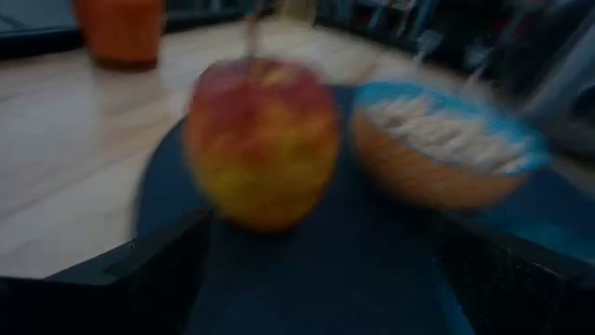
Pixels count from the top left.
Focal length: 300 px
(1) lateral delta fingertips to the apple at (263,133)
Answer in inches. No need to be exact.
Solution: left 1
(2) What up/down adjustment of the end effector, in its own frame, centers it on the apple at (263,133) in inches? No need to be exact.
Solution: up 1
